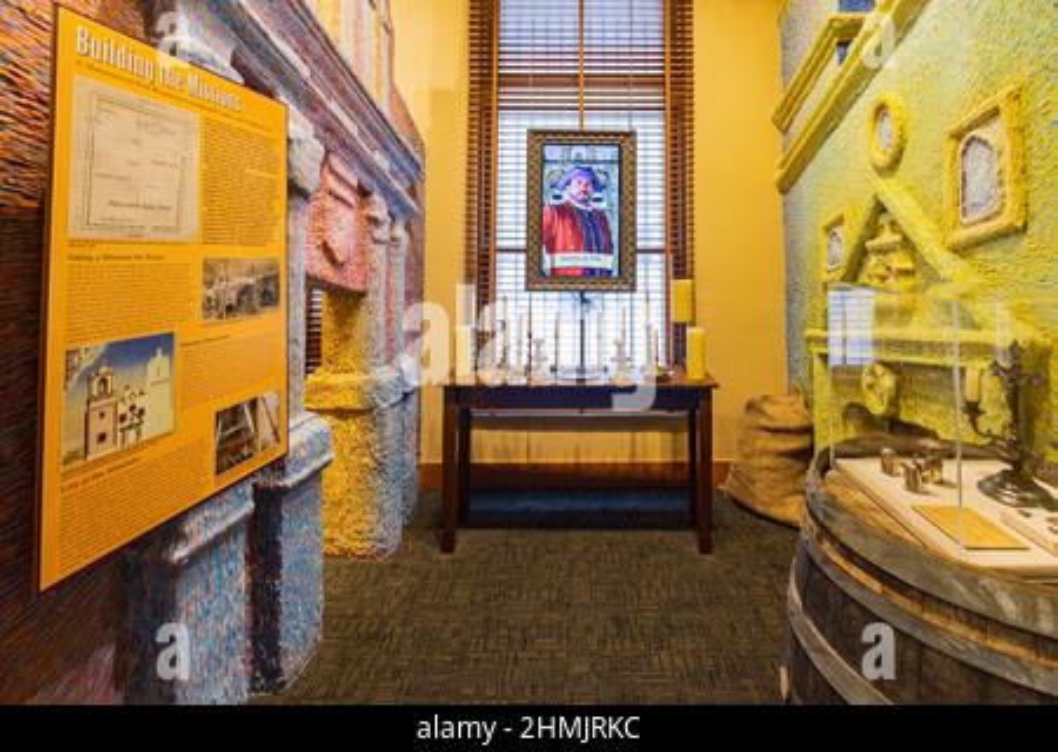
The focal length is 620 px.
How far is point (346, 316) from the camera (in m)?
2.611
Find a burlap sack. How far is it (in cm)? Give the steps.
Position in the image: (772, 459)
Endpoints: (767, 515), (779, 398)
Size in the image = √((779 - 767)² + (515 - 398)²) = 118 px
True size ≈ 60.0 cm
Distance = focal length · true size / size in the image = 620 · 60.0 / 118 = 315.3 cm
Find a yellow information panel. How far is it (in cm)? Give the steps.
Position in the image: (158, 294)
Endpoints: (135, 539), (172, 59)
Size in the image = √((172 - 135)² + (539 - 59)²) = 481 px
True size ≈ 104.9 cm
Distance = focal length · true size / size in the image = 620 · 104.9 / 481 = 135.2 cm
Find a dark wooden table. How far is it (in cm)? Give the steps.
Position in the image: (574, 403)
Endpoints: (445, 435), (711, 433)
Size in the image = √((711 - 445)² + (435 - 433)²) = 266 px
True size ≈ 119.1 cm
Distance = focal length · true size / size in the image = 620 · 119.1 / 266 = 277.6 cm
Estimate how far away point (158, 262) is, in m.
1.351
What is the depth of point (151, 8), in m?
1.436
